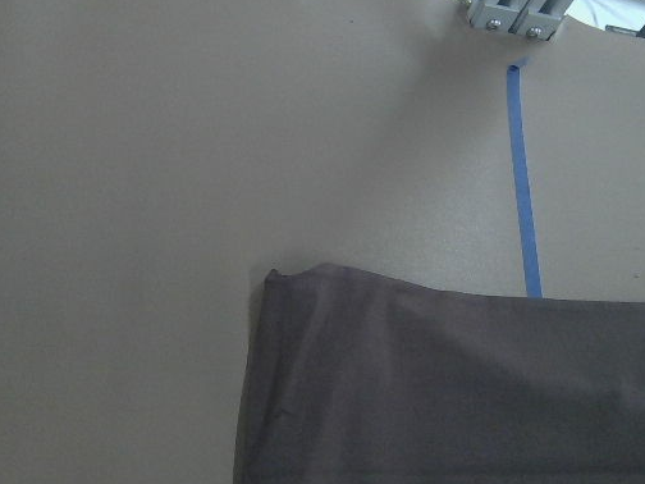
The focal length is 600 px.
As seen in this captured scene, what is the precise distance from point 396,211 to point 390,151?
0.145ft

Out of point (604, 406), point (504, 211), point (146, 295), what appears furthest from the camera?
point (504, 211)

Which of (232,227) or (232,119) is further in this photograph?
(232,119)

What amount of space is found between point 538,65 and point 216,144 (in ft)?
0.82

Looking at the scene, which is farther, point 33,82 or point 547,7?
point 547,7

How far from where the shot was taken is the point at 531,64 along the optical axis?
446 millimetres

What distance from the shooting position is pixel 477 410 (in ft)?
1.07

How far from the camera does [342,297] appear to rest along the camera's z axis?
1.108ft

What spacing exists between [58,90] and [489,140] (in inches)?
10.95

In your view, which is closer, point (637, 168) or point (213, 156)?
point (213, 156)

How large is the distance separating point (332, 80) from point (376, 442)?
0.771ft

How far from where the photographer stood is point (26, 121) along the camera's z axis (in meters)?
0.35

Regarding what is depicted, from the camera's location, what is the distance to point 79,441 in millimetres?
282

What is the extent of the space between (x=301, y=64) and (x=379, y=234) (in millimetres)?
133

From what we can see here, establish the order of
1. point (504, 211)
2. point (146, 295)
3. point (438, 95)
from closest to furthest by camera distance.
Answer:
1. point (146, 295)
2. point (504, 211)
3. point (438, 95)

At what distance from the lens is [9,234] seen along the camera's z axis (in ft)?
1.04

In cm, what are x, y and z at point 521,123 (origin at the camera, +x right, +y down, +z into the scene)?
(14.0, -8.3, 42.0)

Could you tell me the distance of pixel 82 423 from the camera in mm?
285

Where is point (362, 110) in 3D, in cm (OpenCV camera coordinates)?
(2.7, -8.7, 39.8)

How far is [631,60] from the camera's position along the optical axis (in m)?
0.47

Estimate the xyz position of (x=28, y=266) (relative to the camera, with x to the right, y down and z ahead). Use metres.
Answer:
(-0.154, 0.013, 0.312)

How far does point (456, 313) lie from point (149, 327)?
0.17 metres

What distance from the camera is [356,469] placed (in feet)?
0.98
